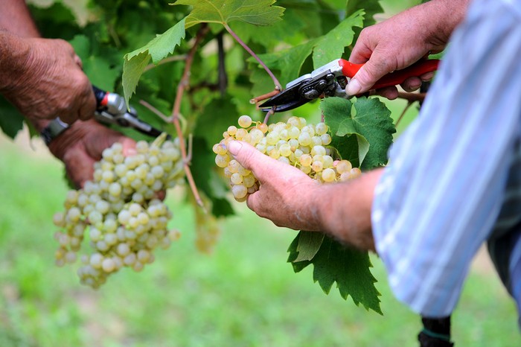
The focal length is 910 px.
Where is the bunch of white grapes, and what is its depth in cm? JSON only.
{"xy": [120, 211], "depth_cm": 108.4}
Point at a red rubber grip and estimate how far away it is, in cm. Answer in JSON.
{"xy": [393, 75], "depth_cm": 96.7}
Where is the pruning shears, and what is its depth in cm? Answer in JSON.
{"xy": [336, 83], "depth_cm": 95.5}
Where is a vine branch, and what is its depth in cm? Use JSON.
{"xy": [178, 109], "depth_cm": 115.4}
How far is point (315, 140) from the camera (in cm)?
90.2
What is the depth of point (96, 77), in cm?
116.6
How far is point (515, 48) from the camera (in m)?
0.656
